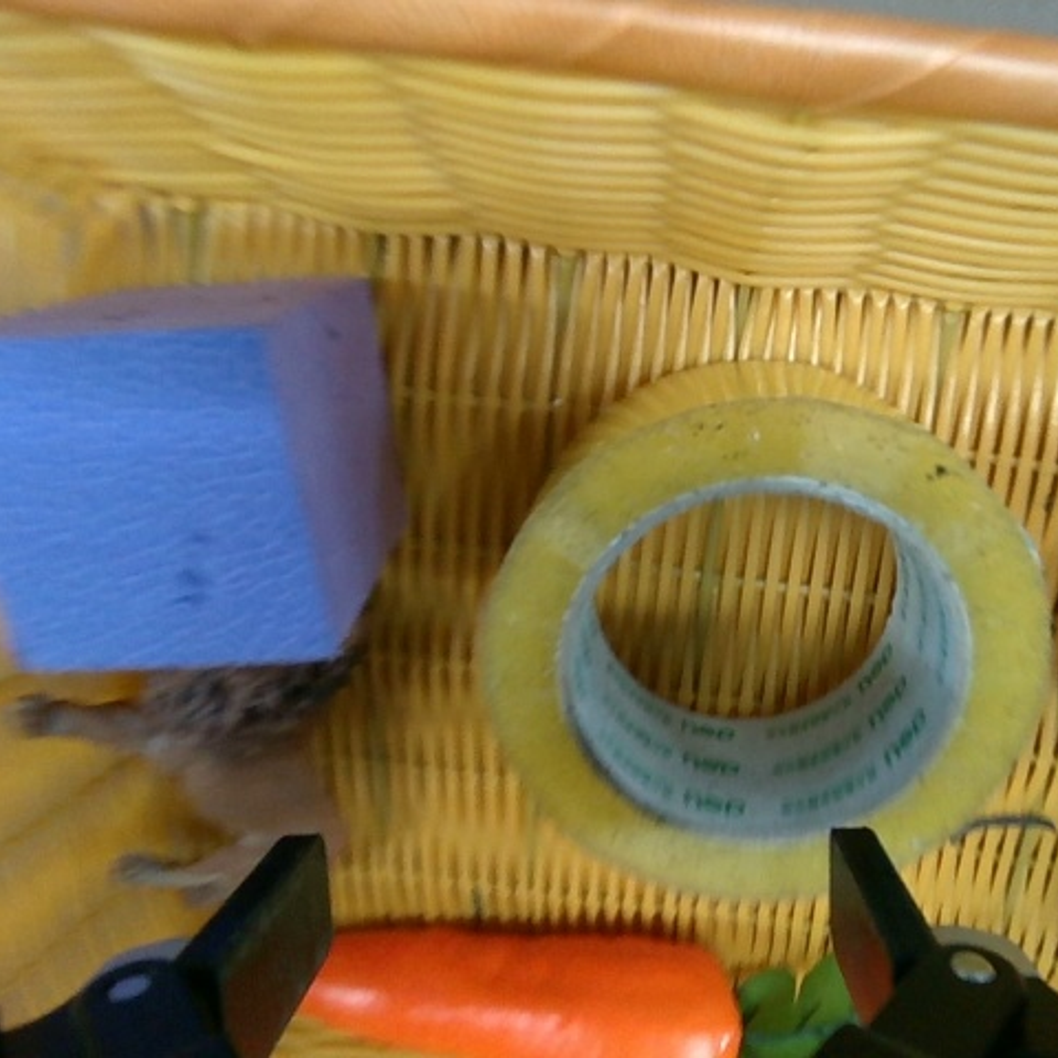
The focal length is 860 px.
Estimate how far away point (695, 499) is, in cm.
15.3
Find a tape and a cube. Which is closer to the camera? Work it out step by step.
Tape: pixel (704, 803), depth ~ 18.8 cm
Cube: pixel (170, 461), depth ~ 14.1 cm
Depths: 14.1 < 18.8
Answer: cube
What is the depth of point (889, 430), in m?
0.15
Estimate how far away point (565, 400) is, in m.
0.20
